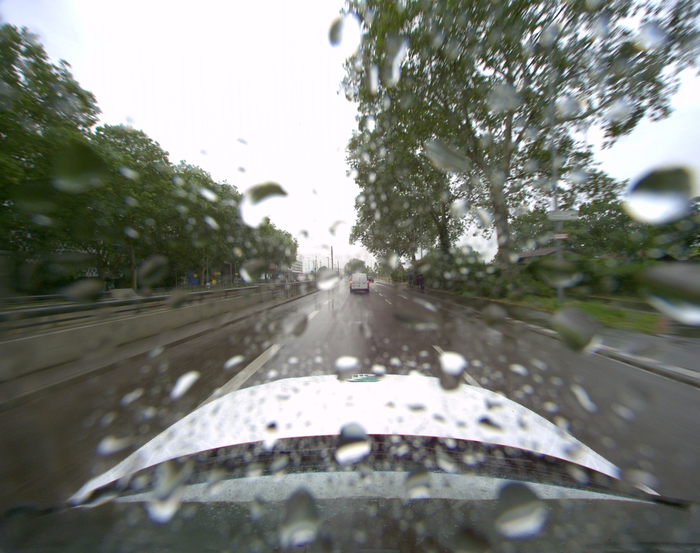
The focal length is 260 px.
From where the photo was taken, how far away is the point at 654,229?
19466 mm

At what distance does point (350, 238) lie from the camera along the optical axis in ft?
171

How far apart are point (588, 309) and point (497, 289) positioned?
5.49 metres

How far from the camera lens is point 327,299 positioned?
15502 mm

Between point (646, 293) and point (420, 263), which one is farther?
point (420, 263)

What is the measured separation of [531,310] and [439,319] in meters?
5.88

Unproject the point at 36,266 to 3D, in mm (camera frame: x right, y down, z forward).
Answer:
(-35438, -943, 29116)

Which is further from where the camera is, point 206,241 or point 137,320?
point 206,241

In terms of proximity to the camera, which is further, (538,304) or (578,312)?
(538,304)

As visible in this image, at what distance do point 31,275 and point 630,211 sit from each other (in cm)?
9312

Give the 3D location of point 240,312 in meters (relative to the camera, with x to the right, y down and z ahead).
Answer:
(-4.14, 1.33, 9.49)

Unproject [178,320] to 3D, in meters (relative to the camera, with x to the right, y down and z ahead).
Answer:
(-4.76, 1.21, 7.08)

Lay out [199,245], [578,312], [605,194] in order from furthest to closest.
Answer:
[199,245], [605,194], [578,312]

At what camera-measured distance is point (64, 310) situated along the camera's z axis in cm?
448

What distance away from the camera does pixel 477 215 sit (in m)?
27.1

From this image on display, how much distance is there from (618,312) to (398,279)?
37455 millimetres

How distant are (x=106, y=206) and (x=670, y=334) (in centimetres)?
3844

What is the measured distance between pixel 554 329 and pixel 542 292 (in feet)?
23.0

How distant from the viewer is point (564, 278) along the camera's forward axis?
16557 millimetres

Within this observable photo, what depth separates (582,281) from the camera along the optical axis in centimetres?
1541

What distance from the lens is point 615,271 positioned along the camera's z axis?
13603 millimetres

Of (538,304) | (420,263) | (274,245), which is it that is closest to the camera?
(538,304)

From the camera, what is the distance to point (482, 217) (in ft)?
88.1
